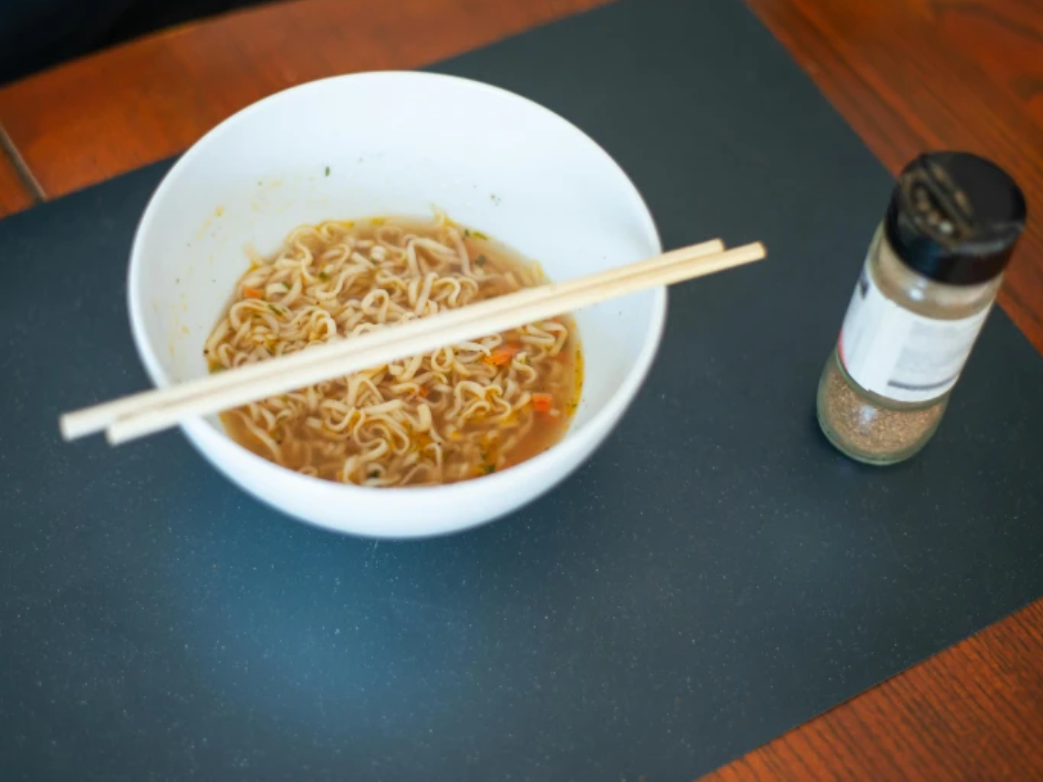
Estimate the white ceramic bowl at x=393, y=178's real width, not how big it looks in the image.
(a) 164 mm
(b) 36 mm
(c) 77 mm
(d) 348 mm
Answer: (a) 164 mm
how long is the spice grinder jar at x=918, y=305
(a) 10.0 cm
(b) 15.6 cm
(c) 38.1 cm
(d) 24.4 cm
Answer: (a) 10.0 cm
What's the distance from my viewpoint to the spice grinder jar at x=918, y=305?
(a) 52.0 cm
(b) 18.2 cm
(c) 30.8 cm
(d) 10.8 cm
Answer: (a) 52.0 cm
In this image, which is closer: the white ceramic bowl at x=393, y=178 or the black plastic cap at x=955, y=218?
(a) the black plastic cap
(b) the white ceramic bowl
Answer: (a) the black plastic cap
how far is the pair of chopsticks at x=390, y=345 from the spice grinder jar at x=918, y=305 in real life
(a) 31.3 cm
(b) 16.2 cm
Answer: (b) 16.2 cm
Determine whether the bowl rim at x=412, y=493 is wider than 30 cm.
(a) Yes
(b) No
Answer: (b) No
